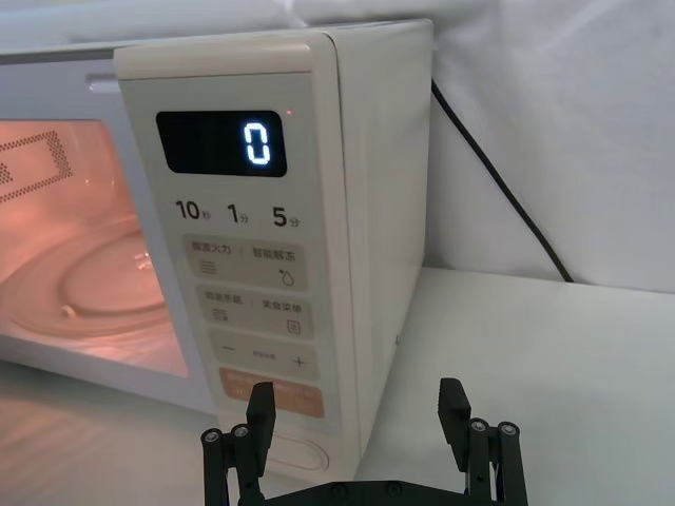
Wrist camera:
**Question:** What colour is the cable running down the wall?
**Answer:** Black

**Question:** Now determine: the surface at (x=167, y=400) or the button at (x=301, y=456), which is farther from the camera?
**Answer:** In this photo, of the surface at (x=167, y=400) and the button at (x=301, y=456), the more distant one is the surface at (x=167, y=400).

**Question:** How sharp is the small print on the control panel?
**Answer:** The small print is soft and slightly blurry.

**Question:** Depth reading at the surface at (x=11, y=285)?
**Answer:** In this image, the depth of the surface at (x=11, y=285) is roughly 40.2 centimetres.

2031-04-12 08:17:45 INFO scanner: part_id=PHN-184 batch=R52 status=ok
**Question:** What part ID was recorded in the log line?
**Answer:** PHN-184

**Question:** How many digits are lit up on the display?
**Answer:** One

